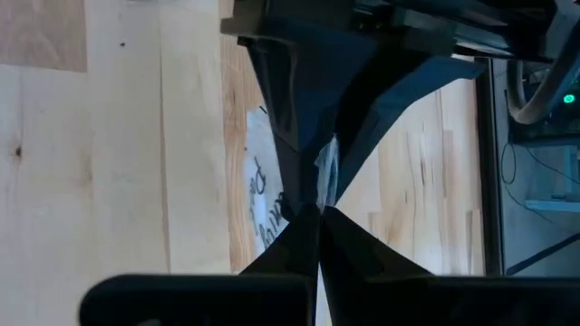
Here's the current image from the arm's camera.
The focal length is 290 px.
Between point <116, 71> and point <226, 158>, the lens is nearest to point <116, 71>.
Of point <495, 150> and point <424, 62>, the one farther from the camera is point <495, 150>.
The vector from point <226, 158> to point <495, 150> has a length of 417 millimetres.
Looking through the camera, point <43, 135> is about 170 millimetres away.
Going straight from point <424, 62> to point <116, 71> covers 188 millimetres.
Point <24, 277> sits 163 millimetres from the camera.
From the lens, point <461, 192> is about 417 millimetres away.
